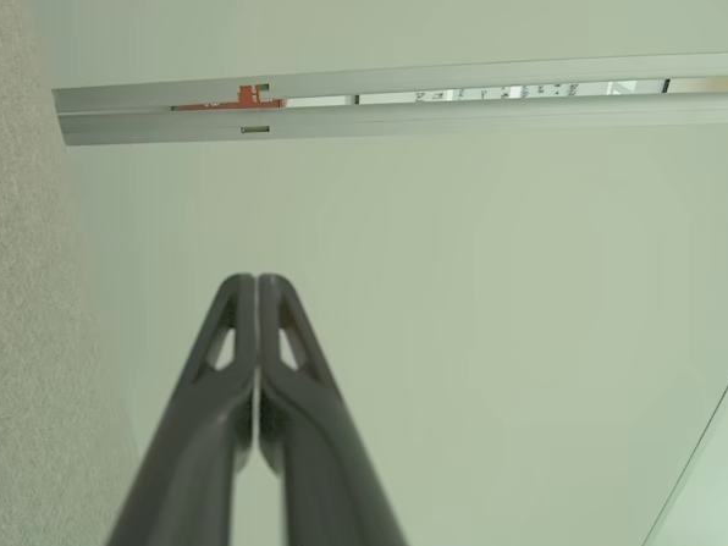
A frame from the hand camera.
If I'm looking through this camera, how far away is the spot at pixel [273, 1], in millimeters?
The depth is 648 millimeters.
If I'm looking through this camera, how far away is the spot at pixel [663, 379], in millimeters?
The depth is 1067 millimeters.
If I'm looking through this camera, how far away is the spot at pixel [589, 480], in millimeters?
The depth is 1209 millimeters.
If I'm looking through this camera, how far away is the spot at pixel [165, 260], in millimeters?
The depth is 809 millimeters.
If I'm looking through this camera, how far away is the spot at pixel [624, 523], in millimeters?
The depth is 1300 millimeters.
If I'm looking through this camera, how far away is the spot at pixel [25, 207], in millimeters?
The depth is 297 millimeters.
